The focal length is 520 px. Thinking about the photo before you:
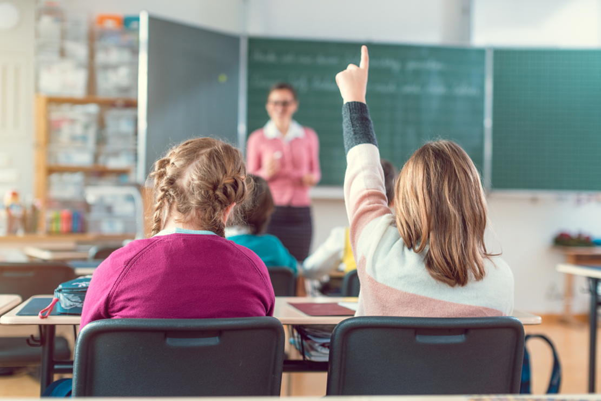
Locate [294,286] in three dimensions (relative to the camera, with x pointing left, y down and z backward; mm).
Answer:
(23, 327, -2006)

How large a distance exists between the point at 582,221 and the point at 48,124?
4605 millimetres

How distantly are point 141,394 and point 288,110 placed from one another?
2776 millimetres

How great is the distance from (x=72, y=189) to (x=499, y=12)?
152 inches

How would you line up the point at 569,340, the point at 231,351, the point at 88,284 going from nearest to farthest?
the point at 231,351, the point at 88,284, the point at 569,340

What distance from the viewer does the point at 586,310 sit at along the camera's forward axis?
15.3 feet

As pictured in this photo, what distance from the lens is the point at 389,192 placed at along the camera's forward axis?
2.23 metres

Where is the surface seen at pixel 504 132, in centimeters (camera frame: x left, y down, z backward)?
(-172, -57, -442)

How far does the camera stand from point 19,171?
14.5 ft

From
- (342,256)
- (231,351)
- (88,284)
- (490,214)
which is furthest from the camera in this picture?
(490,214)

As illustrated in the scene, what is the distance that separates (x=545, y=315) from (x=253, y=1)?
3.70 m

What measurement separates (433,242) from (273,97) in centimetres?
260

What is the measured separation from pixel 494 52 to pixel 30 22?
3.92 meters

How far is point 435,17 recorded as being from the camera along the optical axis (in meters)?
4.54

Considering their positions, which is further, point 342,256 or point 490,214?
point 490,214

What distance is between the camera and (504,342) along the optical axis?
40.9 inches

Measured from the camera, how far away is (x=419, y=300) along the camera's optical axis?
1092 millimetres

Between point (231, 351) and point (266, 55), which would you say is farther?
point (266, 55)

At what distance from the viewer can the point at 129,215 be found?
412 cm

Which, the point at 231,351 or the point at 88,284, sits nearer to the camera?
the point at 231,351

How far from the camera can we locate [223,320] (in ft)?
2.99

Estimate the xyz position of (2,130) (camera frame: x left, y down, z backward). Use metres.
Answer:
(2.50, -0.59, -4.41)

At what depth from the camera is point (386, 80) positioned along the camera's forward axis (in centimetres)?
435
